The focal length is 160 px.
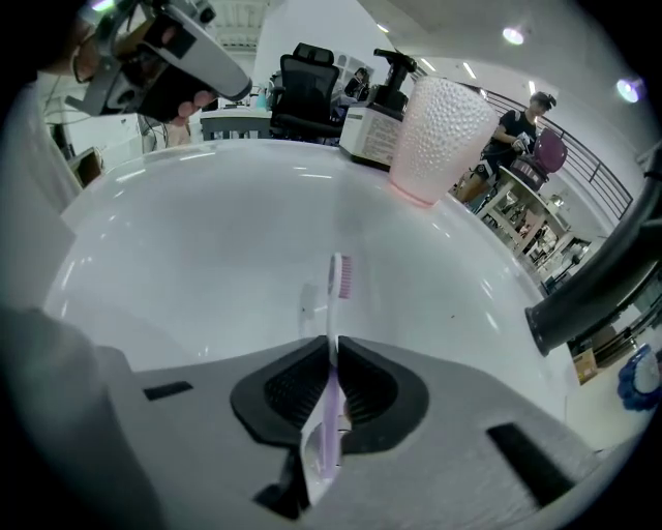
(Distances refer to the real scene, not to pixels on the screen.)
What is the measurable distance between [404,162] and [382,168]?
5.8cm

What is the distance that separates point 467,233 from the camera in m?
0.121

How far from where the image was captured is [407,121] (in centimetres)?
9.9

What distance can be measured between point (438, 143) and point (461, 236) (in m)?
0.088

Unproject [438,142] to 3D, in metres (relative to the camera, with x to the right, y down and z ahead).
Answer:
(0.077, -0.086, 0.085)

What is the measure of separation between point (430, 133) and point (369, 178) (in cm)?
7.1

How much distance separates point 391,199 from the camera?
0.125m

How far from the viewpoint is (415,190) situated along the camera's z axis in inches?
4.75

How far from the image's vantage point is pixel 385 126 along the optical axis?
0.427ft

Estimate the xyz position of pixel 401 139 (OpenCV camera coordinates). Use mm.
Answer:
(61, -107, 111)

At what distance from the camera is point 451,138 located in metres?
0.078

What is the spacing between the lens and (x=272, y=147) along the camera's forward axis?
146 millimetres

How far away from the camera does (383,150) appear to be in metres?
0.151

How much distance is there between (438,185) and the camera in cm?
10.9

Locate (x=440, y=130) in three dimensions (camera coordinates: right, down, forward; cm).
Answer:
(7.7, -9.3, 8.0)

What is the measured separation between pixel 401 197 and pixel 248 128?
3.459 ft
